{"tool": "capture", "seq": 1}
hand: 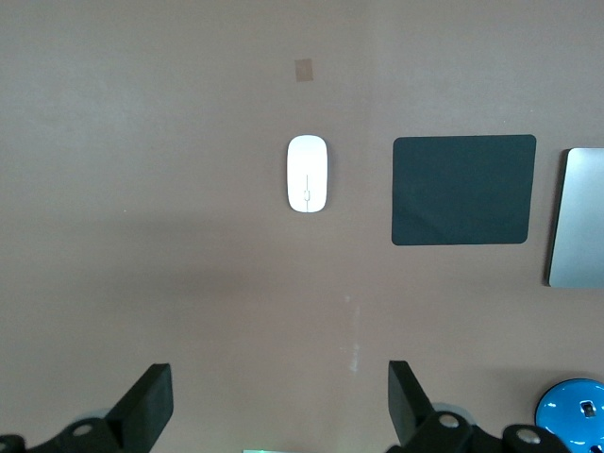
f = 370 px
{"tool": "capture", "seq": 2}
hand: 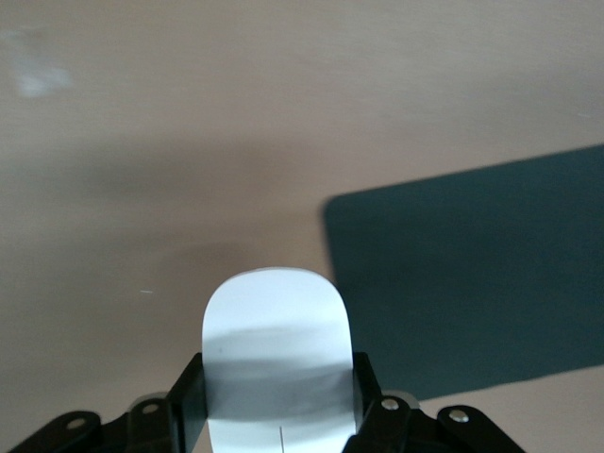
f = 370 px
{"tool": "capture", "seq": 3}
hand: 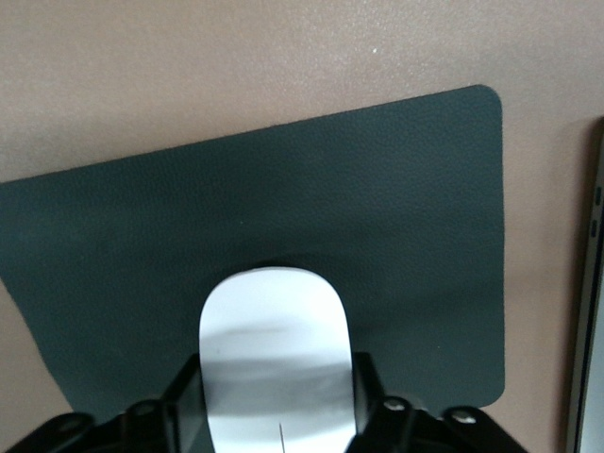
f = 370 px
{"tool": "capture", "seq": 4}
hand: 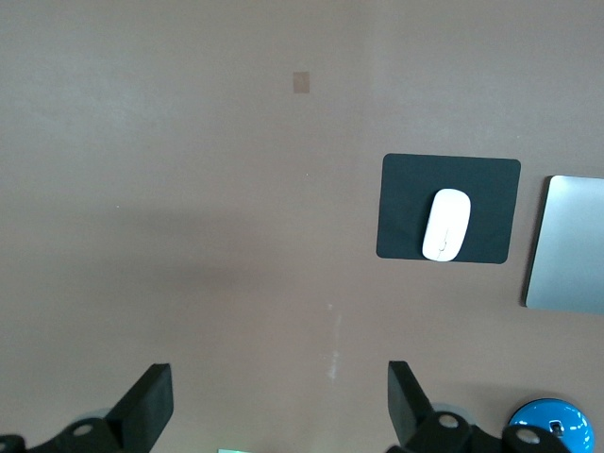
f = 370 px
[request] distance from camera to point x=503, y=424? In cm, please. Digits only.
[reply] 62.5
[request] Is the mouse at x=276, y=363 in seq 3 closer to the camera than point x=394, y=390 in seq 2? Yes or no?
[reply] yes
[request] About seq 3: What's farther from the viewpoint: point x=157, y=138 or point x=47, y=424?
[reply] point x=157, y=138
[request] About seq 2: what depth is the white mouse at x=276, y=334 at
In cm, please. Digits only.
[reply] 14.2
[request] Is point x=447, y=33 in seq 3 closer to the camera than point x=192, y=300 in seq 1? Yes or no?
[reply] yes
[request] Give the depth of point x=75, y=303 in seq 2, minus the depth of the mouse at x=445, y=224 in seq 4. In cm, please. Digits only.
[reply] -32.3
